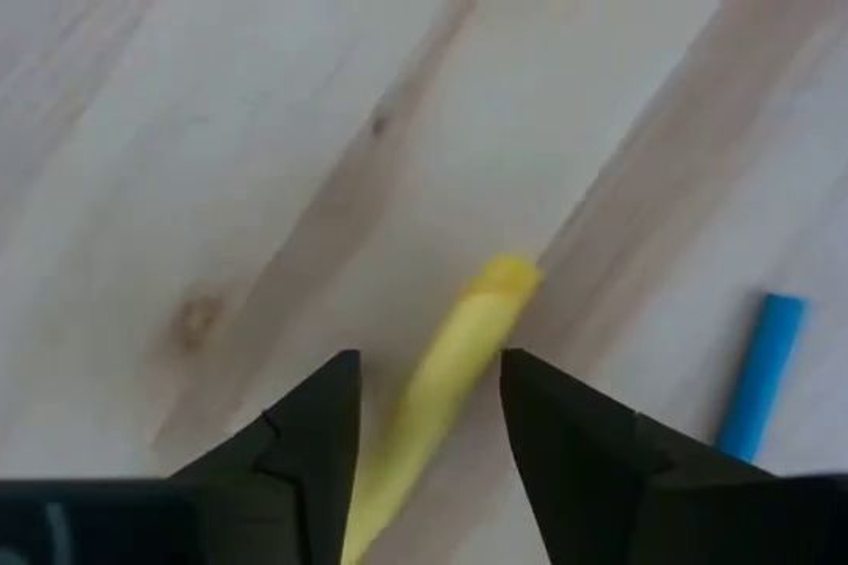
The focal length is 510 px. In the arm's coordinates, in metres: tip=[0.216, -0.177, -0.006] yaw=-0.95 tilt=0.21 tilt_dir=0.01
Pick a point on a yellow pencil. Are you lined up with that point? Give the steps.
Yellow pencil: pixel (451, 377)
Going straight down, the gripper lands at: (434, 372)
Offset right in the image: about 0.004 m
Offset up in the image: about -0.001 m
Image right, in the arm's axes = (cos(yaw), sin(yaw)) = (cos(-0.95), sin(-0.95)) = (0.582, -0.813)
Image up, in the arm's axes = (-sin(yaw), cos(yaw)) = (0.813, 0.582)
Move = offset right * image right + offset up * image up = 0.004 * (0.582, -0.813) + (-0.001) * (0.813, 0.582) = (0.002, -0.004) m
Target = tip + move = (0.216, -0.177) + (0.002, -0.004) = (0.218, -0.181) m
Length of the move = sqrt(0.002^2 + (-0.004)^2) = 0.004 m
Lined up (within 0.02 m)? 0.004 < 0.02, so yes
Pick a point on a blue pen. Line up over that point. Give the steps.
Blue pen: pixel (760, 374)
Going straight down, the gripper lands at: (434, 372)
Offset right in the image: about 0.083 m
Offset up in the image: about -0.005 m
Image right, in the arm's axes = (cos(yaw), sin(yaw)) = (cos(-0.95), sin(-0.95)) = (0.582, -0.813)
Image up, in the arm's axes = (-sin(yaw), cos(yaw)) = (0.813, 0.582)
Move = offset right * image right + offset up * image up = 0.083 * (0.582, -0.813) + (-0.005) * (0.813, 0.582) = (0.044, -0.070) m
Target = tip + move = (0.216, -0.177) + (0.044, -0.070) = (0.260, -0.247) m
Length of the move = sqrt(0.044^2 + (-0.070)^2) = 0.083 m
Lined up already (within 0.02 m)? 0.083 >= 0.02, so no
